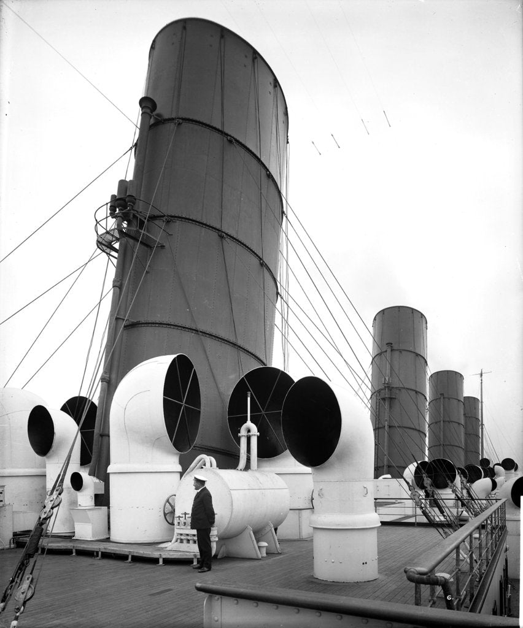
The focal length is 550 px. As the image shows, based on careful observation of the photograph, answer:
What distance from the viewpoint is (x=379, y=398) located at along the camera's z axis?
103 feet

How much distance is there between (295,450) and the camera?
779 centimetres

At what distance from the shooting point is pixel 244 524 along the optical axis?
890 cm

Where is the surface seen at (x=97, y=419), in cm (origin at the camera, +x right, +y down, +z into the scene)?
(-345, 222, 1166)

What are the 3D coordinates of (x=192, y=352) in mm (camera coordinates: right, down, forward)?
(-1621, 915, 12969)

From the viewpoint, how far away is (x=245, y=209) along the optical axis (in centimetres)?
1507

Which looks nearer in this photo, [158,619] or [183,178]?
[158,619]

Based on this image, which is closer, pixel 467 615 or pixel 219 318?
pixel 467 615

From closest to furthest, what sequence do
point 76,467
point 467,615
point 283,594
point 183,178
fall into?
1. point 467,615
2. point 283,594
3. point 76,467
4. point 183,178

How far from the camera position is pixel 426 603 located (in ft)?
18.2

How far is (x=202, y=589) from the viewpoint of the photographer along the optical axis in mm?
3746

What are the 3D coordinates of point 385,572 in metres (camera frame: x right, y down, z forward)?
(1.73, 3.60, 7.69)

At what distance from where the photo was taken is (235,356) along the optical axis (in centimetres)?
1396

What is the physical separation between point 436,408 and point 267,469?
108 ft

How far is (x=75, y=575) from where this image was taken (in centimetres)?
751

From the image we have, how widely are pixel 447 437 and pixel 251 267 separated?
30.6 metres

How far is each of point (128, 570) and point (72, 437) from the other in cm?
422

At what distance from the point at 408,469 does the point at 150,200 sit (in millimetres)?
14403

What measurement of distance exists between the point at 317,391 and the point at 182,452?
4120 millimetres

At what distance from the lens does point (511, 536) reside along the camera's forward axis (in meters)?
15.0

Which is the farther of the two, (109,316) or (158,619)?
(109,316)

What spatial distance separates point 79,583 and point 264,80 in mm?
14558

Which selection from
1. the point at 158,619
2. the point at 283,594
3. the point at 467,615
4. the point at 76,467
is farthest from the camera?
the point at 76,467
